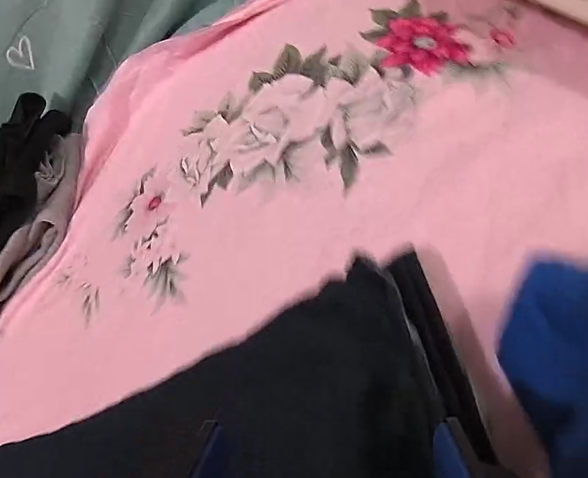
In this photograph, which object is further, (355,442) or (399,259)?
(399,259)

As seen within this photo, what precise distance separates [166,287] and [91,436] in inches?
4.67

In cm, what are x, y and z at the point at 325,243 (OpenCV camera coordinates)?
(1.8, 0.3, 25.3)

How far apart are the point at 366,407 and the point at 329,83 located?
25.5 centimetres

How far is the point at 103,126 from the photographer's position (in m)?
0.50

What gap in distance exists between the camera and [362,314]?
0.19 m

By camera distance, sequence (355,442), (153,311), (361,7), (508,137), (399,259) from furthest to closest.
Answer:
1. (361,7)
2. (153,311)
3. (508,137)
4. (399,259)
5. (355,442)

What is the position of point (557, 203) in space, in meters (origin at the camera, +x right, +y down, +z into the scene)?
(0.126, -0.022, 0.191)

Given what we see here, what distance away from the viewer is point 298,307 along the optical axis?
20.8 cm

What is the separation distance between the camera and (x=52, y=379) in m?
0.36

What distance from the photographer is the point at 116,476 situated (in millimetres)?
217

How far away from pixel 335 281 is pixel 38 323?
37.9 cm

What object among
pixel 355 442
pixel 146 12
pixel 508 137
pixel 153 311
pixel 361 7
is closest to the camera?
pixel 355 442

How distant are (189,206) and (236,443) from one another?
0.696ft

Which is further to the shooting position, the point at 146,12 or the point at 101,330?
the point at 146,12

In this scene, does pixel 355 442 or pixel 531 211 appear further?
pixel 531 211

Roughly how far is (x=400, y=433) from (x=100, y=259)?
33.9 centimetres

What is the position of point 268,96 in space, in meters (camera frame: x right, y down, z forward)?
(-0.023, -0.122, 0.371)

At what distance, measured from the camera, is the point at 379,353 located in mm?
172

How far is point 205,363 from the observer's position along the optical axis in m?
0.23

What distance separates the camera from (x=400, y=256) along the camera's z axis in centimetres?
19.8

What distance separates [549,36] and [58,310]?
19.34 inches

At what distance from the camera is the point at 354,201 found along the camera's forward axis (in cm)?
25.8
